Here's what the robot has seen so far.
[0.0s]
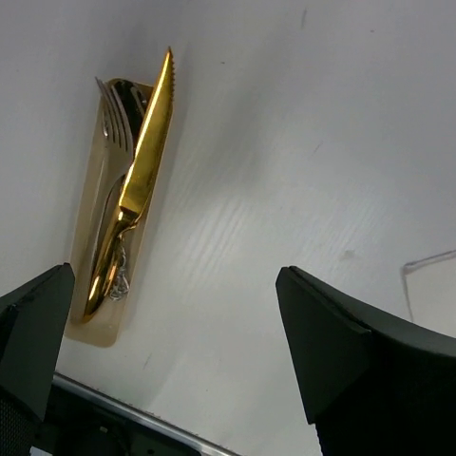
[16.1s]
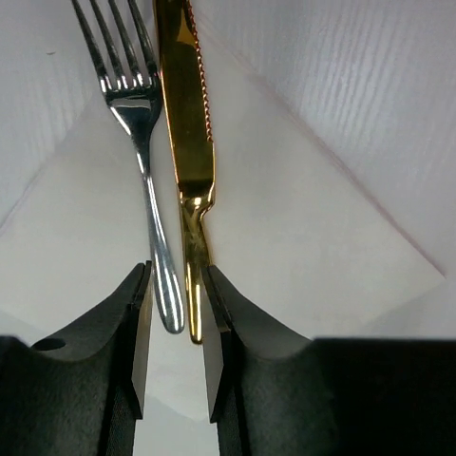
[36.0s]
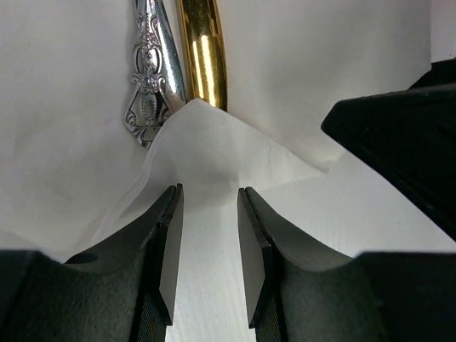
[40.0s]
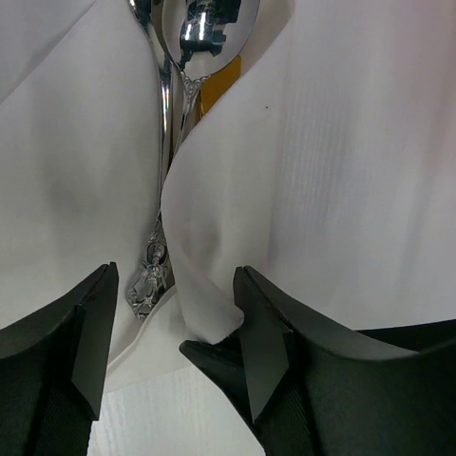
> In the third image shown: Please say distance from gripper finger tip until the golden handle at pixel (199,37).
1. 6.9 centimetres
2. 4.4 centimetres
1.
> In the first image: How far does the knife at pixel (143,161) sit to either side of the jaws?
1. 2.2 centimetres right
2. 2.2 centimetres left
2.
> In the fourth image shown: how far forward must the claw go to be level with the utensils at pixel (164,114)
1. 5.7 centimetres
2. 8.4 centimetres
1.
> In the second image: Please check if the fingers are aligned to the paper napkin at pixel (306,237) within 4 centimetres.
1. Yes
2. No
2.
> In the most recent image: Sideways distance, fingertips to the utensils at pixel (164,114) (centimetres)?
0.4 centimetres left
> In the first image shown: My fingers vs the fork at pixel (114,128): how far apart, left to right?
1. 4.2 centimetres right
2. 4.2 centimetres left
2.
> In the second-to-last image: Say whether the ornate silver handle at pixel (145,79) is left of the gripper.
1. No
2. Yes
2.
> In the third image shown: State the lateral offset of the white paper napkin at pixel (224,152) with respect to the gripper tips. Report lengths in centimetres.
0.7 centimetres right
